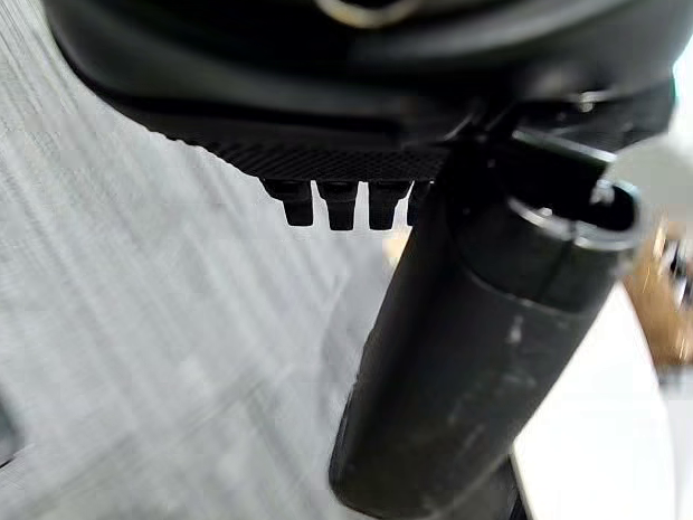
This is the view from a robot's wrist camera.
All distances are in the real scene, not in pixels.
1. Report the point-to-point distance between the spot at (637, 8) and the spot at (12, 67).
Around 0.921 meters
2. Report the depth value at the spot at (63, 260).
Around 0.582 meters
3. Depth estimate for the spot at (420, 388), please.
Around 0.066 meters
4. What's the straight distance from the spot at (63, 260) over to the spot at (670, 105)?
Around 0.742 meters
